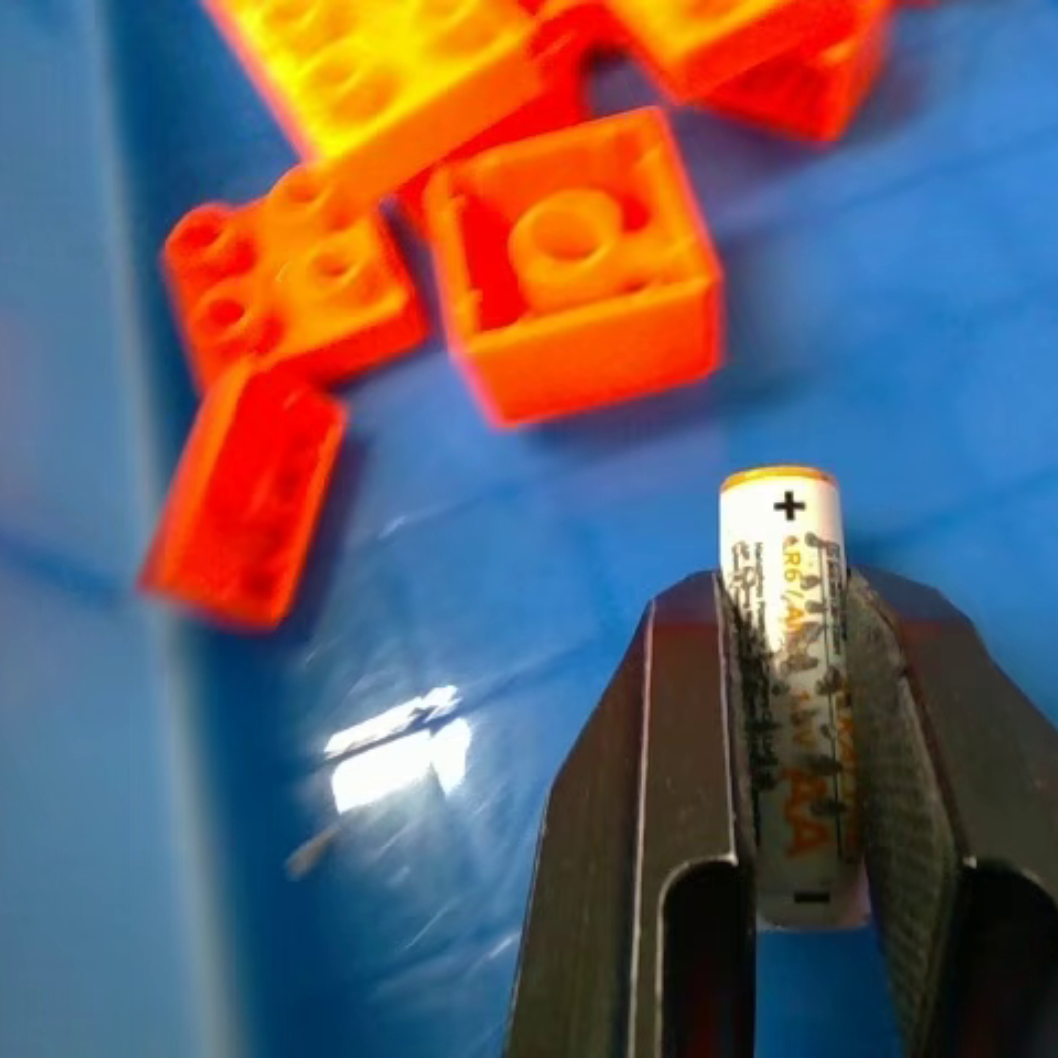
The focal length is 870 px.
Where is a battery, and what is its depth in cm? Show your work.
Pixel: (779, 512)
Endpoints: (777, 468), (804, 926)
Size in the image = √((804 − 777)² + (926 − 468)²) = 459 px
True size ≈ 4.7 cm
Distance from the camera = focal length × true size ÷ size in the image = 870 × 4.7 ÷ 459 = 8.9 cm
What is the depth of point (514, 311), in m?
0.112
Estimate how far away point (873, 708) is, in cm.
8.1
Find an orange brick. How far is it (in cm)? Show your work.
Pixel: (574, 252)
Endpoints: (538, 138), (611, 402)
Size in the image = √((611 − 538)² + (402 − 138)²) = 274 px
True size ≈ 3.7 cm
Distance from the camera = focal length × true size ÷ size in the image = 870 × 3.7 ÷ 274 = 11.7 cm
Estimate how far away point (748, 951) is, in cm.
6.2
